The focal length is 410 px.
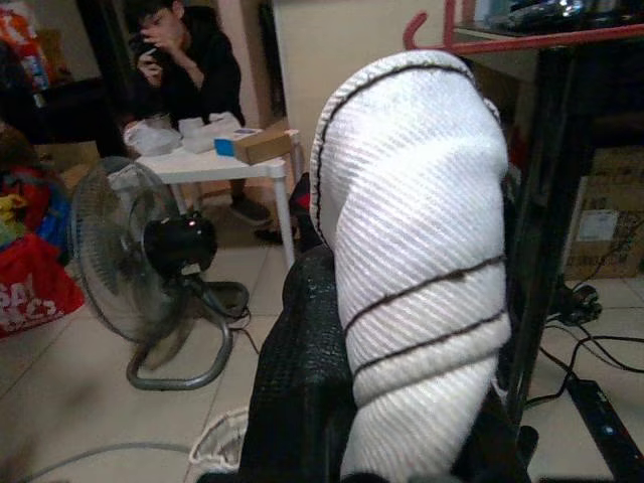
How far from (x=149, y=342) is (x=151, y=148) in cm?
63.2

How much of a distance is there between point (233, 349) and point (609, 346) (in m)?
0.959

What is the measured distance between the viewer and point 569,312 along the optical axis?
1061 millimetres

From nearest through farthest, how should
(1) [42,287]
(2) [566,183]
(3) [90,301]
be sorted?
(2) [566,183], (3) [90,301], (1) [42,287]

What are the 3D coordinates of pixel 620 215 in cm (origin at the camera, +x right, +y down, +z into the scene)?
(80.6, -7.1, 112.3)

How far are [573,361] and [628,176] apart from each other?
0.508 metres

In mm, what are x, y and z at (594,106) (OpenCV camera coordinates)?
(245, -124, 375)

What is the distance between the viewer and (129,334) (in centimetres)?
95.8

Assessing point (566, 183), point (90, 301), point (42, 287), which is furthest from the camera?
point (42, 287)

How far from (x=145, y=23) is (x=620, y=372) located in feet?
5.404

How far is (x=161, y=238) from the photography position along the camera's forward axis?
3.330ft

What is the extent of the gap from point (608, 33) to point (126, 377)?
119.6cm

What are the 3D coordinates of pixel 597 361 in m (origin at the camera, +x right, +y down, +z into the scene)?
(0.642, 0.286, 0.972)

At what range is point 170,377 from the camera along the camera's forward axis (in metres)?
1.070

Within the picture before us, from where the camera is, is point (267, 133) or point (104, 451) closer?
point (104, 451)

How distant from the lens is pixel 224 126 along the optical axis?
135.3 centimetres

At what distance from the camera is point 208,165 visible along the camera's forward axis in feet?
4.001

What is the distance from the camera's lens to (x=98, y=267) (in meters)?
0.900

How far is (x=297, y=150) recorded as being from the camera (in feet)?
4.793

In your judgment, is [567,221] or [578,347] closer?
[567,221]

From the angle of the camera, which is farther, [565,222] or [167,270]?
[167,270]

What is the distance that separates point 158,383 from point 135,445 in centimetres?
15.3

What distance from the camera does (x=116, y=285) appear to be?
94.3 cm
